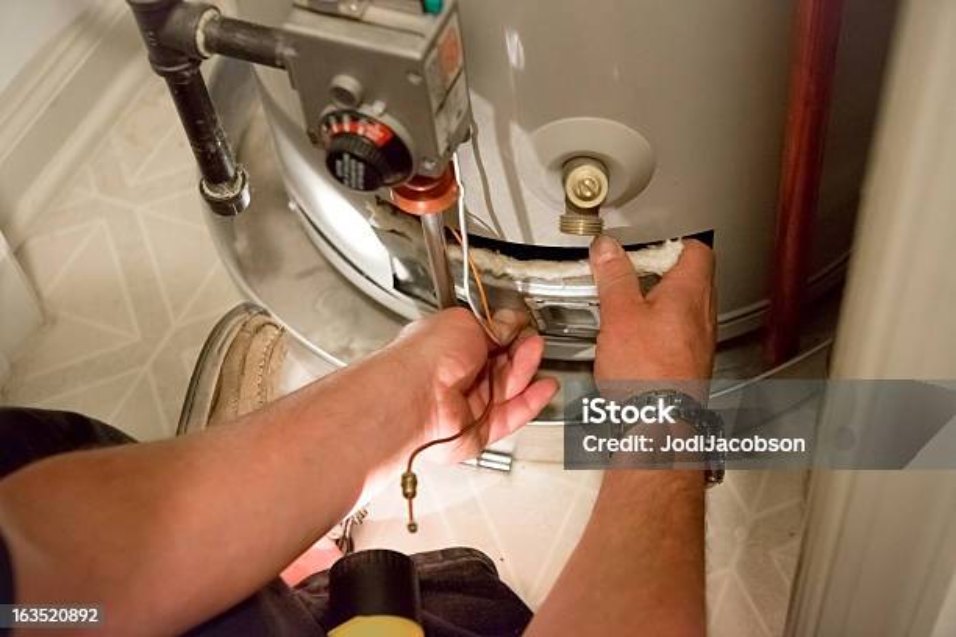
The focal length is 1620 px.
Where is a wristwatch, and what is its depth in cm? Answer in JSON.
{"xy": [694, 420], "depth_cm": 121.5}
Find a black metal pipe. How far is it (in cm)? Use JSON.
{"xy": [202, 125], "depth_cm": 131.8}
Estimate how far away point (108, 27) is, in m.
1.796
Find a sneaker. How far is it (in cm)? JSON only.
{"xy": [235, 369], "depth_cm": 158.7}
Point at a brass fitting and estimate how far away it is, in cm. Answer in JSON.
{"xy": [585, 197], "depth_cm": 121.9}
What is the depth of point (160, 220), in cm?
173.7
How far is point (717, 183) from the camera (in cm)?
125.4
